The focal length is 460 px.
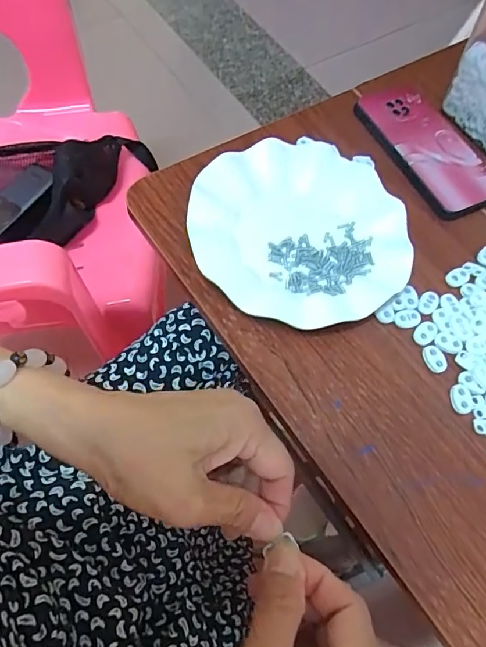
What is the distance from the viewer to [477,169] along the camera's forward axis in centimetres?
46.6

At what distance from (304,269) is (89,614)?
0.325 m

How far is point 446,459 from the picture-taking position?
34.6 centimetres

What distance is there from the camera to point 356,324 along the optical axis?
38.4 cm

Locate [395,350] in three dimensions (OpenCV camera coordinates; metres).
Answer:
(0.124, 0.022, 0.380)

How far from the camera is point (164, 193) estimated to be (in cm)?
42.4

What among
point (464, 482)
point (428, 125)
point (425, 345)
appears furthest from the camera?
point (428, 125)

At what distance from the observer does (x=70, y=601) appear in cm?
36.2

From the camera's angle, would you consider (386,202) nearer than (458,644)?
No

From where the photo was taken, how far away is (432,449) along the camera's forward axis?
1.145 ft

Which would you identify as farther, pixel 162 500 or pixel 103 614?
pixel 103 614

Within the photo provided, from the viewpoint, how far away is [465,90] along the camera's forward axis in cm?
47.7

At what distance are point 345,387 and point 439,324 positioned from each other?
98 mm

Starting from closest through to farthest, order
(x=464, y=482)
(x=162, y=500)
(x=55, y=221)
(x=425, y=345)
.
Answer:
(x=162, y=500)
(x=464, y=482)
(x=425, y=345)
(x=55, y=221)

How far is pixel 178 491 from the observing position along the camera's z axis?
0.713 feet

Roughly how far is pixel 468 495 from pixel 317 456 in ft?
0.367

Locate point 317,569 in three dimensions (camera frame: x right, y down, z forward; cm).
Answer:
(3.8, 12.6, 23.7)

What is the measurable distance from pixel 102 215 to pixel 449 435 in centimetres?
54.4

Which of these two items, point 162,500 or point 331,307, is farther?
point 331,307

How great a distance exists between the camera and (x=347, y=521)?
742 millimetres

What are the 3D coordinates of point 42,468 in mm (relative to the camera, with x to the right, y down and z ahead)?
(-174, 127, 404)

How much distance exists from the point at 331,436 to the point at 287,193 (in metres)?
0.226

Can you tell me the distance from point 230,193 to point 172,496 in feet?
0.934
